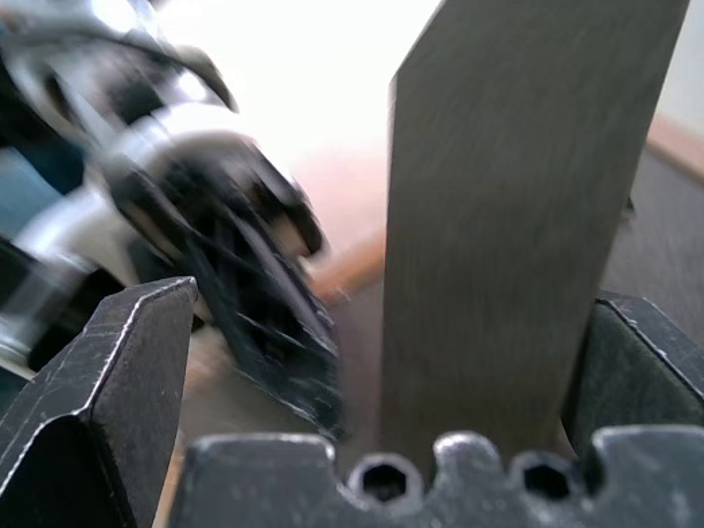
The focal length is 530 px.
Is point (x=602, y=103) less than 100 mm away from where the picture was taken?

yes

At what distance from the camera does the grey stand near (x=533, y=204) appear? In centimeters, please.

8.4 cm

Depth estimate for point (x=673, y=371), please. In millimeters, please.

70 mm

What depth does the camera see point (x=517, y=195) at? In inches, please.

3.3 in

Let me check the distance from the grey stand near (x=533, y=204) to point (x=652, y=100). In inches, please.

0.8 in

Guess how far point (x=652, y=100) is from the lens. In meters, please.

0.076 m

